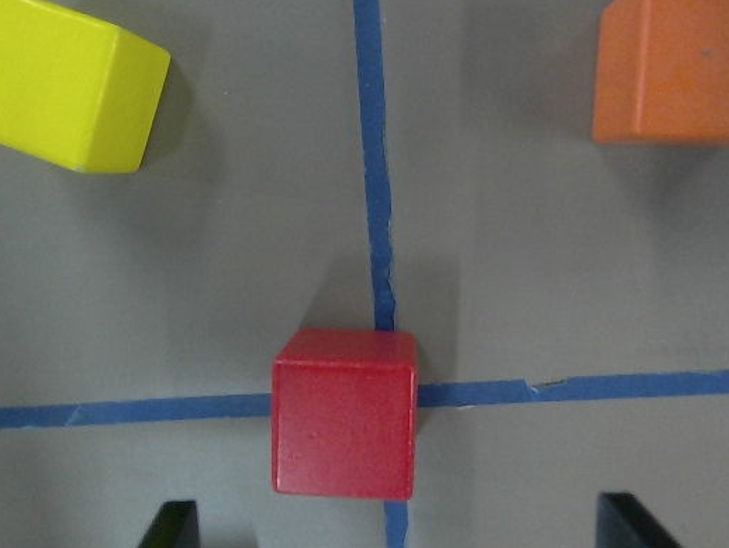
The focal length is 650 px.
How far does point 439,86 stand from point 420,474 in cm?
15.7

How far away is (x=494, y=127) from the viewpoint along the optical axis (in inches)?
9.95

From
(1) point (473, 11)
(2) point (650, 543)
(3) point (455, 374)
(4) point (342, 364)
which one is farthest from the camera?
(3) point (455, 374)

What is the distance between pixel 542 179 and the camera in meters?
0.25

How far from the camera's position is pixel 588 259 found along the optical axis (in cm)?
25.8

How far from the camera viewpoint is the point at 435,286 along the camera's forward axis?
263mm

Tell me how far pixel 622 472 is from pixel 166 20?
0.841 feet

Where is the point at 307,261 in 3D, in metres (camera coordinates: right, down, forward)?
(-0.023, -0.005, 0.265)

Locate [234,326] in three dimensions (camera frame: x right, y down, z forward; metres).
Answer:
(-0.054, 0.022, 0.271)

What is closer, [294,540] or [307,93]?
[307,93]

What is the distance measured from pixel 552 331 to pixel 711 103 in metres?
0.10

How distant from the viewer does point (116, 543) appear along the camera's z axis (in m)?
0.29

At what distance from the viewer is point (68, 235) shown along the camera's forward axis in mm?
270

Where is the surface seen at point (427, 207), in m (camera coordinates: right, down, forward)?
(0.025, -0.026, 0.259)

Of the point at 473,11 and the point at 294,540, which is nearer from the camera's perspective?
the point at 473,11

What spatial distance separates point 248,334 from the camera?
271mm

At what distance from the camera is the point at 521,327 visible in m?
0.26

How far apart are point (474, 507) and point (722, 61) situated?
18.9cm

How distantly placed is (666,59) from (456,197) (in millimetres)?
87

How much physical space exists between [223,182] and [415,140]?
0.258ft

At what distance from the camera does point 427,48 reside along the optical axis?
0.25 meters

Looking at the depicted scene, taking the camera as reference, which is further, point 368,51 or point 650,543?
point 368,51

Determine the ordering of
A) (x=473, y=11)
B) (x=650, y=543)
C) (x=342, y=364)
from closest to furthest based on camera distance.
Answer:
(x=650, y=543) → (x=342, y=364) → (x=473, y=11)
